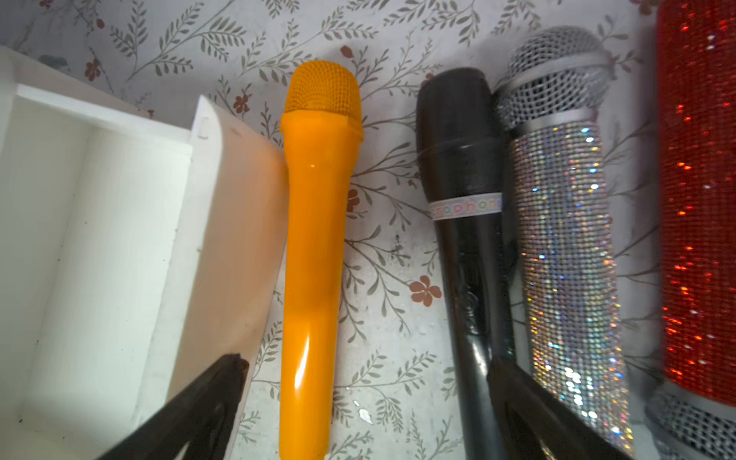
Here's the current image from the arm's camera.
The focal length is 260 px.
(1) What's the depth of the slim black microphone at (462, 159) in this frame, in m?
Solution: 0.130 m or so.
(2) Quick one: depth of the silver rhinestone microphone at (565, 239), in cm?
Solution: Estimated at 12.7 cm.
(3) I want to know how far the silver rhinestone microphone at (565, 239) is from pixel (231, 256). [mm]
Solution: About 168 mm, straight-line.
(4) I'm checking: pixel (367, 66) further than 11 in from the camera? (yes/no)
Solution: no
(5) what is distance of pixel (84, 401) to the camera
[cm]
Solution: It's 19.9 cm away.
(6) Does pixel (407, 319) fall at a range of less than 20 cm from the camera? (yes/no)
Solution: yes
